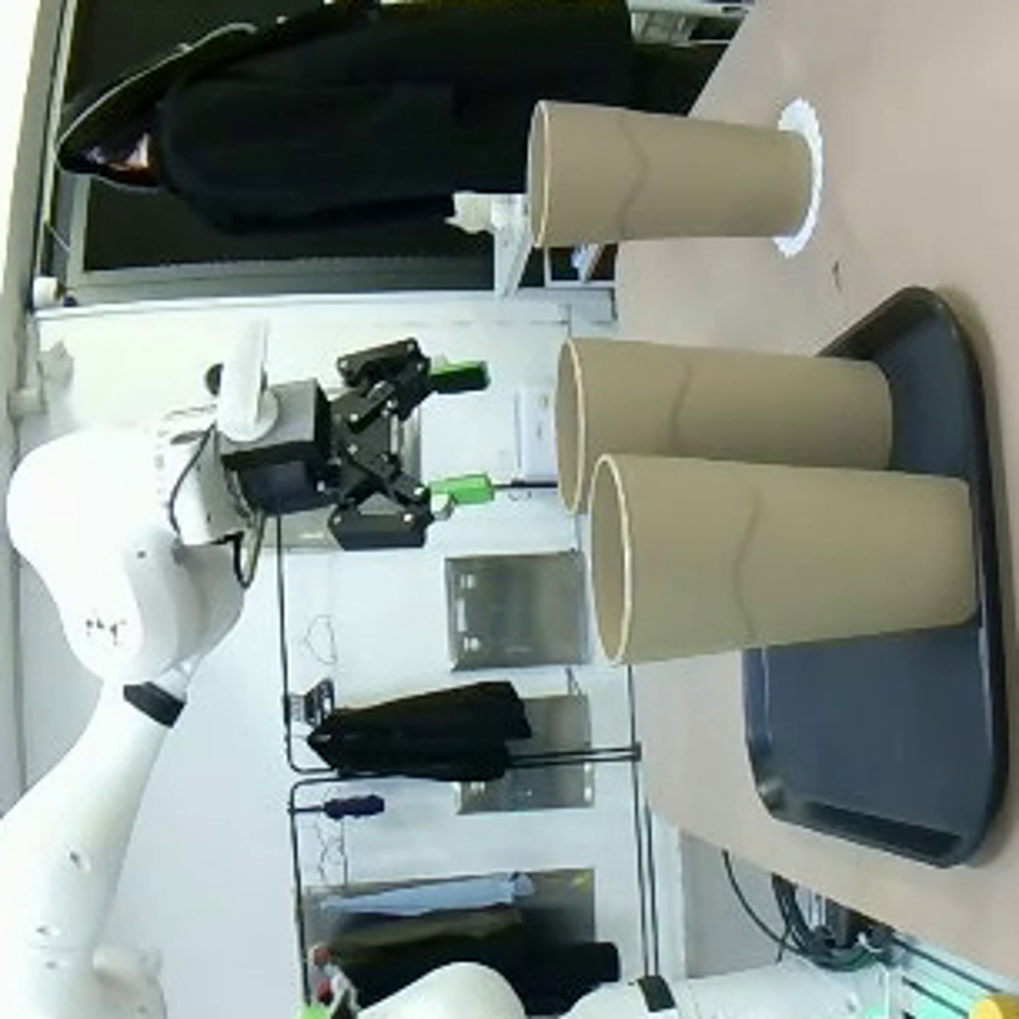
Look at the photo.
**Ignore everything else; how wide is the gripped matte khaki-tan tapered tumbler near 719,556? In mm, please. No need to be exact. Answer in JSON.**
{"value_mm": 70}

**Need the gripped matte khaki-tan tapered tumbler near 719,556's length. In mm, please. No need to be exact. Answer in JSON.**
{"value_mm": 165}

